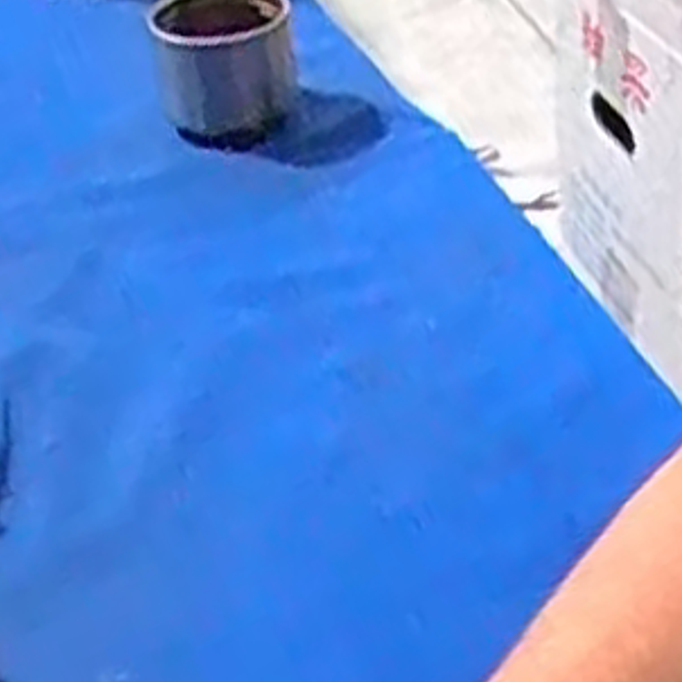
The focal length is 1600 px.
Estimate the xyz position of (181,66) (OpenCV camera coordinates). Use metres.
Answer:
(-0.069, -0.119, 0.682)

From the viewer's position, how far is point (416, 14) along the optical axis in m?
2.13

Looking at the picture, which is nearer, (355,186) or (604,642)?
(604,642)

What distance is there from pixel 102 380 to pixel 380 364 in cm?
10.1

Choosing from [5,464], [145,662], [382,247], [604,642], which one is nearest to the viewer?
[604,642]

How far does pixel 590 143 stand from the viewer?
1310mm

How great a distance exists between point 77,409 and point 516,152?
1.47 m

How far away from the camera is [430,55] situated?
2.06 meters

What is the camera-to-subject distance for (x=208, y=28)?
0.68m

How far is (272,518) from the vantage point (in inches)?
20.66

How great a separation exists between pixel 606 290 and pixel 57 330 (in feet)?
2.85

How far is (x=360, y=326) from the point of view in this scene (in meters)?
0.60

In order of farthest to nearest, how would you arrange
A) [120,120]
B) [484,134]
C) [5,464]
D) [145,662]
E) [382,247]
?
[484,134] > [120,120] > [382,247] > [5,464] > [145,662]

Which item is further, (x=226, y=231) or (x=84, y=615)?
(x=226, y=231)

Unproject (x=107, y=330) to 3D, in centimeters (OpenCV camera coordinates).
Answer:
(-8.8, -0.4, 59.7)

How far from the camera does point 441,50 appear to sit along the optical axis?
2.07 meters

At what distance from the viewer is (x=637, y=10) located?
3.893ft

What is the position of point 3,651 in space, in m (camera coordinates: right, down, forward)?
(-0.099, 0.091, 0.470)

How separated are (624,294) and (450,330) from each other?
79.2cm

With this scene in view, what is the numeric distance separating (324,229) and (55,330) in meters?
0.12

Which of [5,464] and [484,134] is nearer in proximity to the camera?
[5,464]

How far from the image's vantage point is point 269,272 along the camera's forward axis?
2.055 feet

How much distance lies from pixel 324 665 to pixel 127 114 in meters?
0.35
